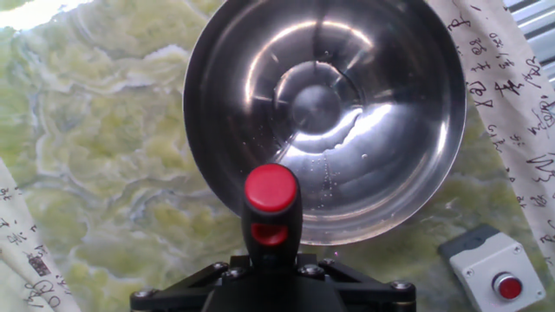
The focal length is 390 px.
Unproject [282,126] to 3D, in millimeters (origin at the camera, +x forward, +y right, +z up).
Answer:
(508, 3, 33)

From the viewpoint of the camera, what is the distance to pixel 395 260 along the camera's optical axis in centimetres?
53.4

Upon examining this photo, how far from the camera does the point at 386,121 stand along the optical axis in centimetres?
46.5

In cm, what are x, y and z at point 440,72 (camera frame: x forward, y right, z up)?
(39.4, 16.1, 8.0)

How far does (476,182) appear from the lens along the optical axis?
51.7 centimetres

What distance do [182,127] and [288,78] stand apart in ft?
0.517

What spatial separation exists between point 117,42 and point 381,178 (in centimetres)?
37.9

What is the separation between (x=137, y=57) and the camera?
1.700 feet

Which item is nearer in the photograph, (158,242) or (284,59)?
(284,59)

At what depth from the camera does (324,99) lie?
0.506 metres

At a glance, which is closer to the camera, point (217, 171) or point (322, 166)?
point (217, 171)

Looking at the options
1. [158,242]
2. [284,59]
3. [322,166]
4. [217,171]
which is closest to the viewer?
[217,171]

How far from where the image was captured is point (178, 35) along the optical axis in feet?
1.683

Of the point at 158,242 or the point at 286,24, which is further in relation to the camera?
the point at 158,242

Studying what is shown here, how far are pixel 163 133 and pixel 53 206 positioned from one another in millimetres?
187

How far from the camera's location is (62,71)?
1.720ft

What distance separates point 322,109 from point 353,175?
3.70 inches

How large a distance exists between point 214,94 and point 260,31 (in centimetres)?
8.3

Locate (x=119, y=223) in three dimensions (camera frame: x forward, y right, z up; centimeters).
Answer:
(54.3, -22.2, -9.8)

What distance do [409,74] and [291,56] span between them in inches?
5.32

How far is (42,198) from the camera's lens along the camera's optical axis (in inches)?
21.41

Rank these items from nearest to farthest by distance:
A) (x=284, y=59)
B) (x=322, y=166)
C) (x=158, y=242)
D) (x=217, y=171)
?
(x=217, y=171) < (x=284, y=59) < (x=322, y=166) < (x=158, y=242)

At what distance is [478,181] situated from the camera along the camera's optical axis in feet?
1.694
